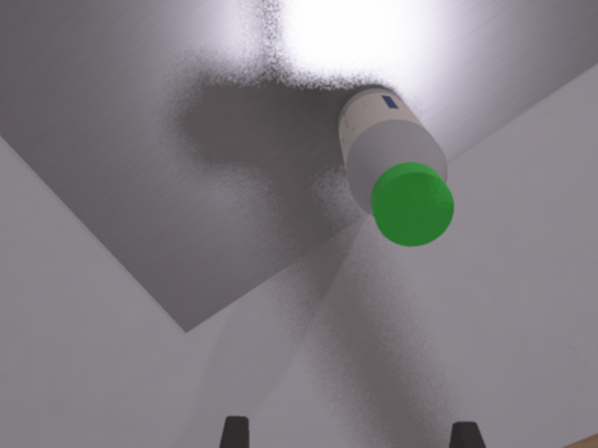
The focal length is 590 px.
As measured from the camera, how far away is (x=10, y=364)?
0.422m

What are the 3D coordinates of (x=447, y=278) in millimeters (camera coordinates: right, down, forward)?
(99, 37, 391)

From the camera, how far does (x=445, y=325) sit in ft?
1.327

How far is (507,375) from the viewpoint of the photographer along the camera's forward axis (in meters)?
0.420

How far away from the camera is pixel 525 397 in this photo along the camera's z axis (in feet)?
1.399

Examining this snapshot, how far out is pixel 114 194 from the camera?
369 millimetres

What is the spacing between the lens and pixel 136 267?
38.8 cm

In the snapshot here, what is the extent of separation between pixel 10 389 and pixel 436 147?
0.360 metres

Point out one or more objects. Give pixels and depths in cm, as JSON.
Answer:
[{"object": "bottle", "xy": [395, 168], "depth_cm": 22.2}]

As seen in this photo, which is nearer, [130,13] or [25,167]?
[130,13]

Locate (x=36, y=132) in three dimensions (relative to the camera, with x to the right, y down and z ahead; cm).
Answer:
(-15.8, -5.5, 35.4)

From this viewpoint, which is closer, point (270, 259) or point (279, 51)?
point (279, 51)

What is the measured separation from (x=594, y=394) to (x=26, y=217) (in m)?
0.414

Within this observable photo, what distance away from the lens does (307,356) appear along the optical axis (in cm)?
41.6

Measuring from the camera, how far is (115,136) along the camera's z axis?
1.164 feet

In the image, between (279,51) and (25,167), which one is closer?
(279,51)

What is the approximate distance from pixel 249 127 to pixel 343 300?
134mm

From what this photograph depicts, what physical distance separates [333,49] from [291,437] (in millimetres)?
285
